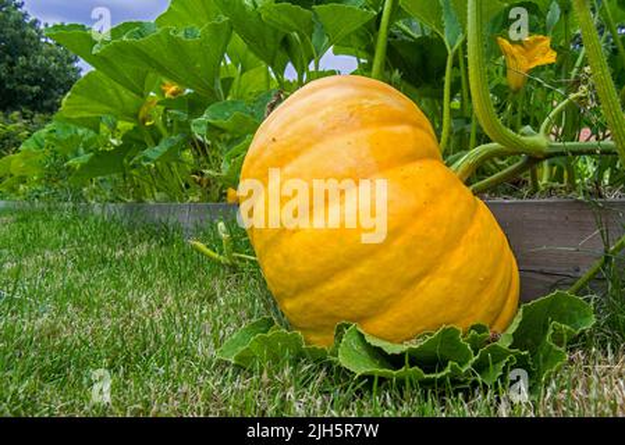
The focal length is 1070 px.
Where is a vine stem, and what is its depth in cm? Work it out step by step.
Position in the image: (547, 153)
Opposite edges: (451, 167), (614, 145)
Size in the image = √((614 - 451)² + (167 - 145)²) = 164 px
Real size ≈ 32.0 cm
Depth = focal length × real size / size in the image = 1070 × 32.0 / 164 = 208.8 cm
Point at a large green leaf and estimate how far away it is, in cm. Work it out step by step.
Position in the image: (177, 54)
Opposite edges: (102, 47), (223, 59)
Size in the image = √((223 - 102)² + (59 - 47)²) = 122 px
Real size ≈ 31.3 cm
Depth = focal length × real size / size in the image = 1070 × 31.3 / 122 = 274.5 cm
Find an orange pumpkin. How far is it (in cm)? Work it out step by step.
Position in the image: (421, 221)
Opposite edges: (284, 102), (462, 327)
Size in the image = √((462 - 284)² + (327 - 102)²) = 287 px
Real size ≈ 51.1 cm
Depth = focal length × real size / size in the image = 1070 × 51.1 / 287 = 190.5 cm
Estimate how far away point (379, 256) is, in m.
1.858
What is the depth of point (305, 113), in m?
1.984
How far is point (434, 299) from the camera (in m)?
1.871
